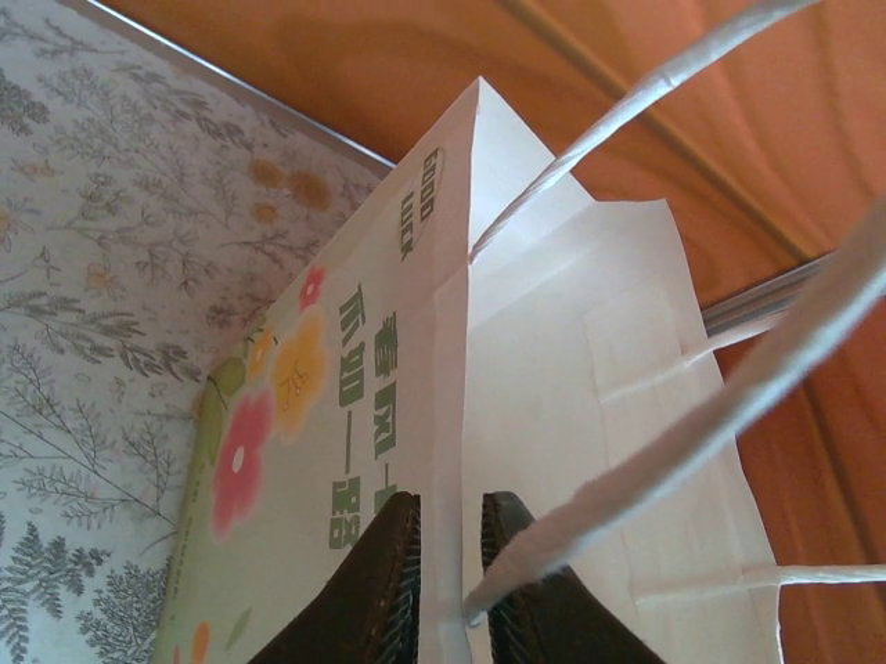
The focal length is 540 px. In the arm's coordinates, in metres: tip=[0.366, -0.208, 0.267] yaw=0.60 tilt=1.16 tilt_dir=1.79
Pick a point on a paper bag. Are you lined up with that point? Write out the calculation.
Paper bag: pixel (425, 374)
Going straight down, the gripper lands at: (437, 520)
Error right in the picture ≈ 0.005 m, ignoring height (the point only appears left of the landing spot because of the viewpoint)
Error up in the picture ≈ 0.036 m
Picture right, in the arm's axes = (cos(yaw), sin(yaw)) = (cos(0.60), sin(0.60)) = (0.825, 0.565)
Picture up, in the arm's axes = (-sin(yaw), cos(yaw)) = (-0.565, 0.825)
Move = error right * picture right + error up * picture up = 0.005 * (0.825, 0.565) + 0.036 * (-0.565, 0.825) = (-0.016, 0.033) m
New position = tip + move = (0.366, -0.208) + (-0.016, 0.033) = (0.350, -0.175) m
Distance to move = sqrt((-0.016)^2 + 0.033^2) = 0.037 m
Lined up (within 0.02 m)? 0.037 >= 0.02, so no
